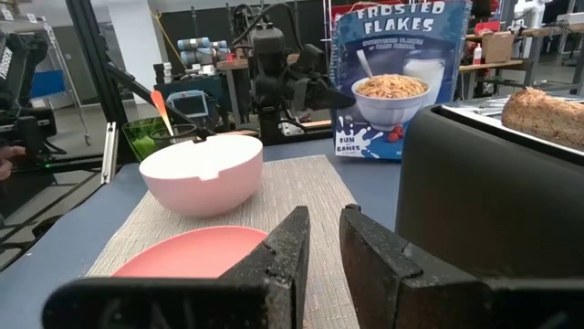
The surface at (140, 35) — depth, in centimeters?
416.0 cm
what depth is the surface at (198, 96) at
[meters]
2.627 m
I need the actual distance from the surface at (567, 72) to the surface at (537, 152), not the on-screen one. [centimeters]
471.7 cm
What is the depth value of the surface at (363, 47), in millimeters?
488 mm
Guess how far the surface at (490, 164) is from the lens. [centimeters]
14.0 cm
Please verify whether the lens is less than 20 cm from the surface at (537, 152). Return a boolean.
true
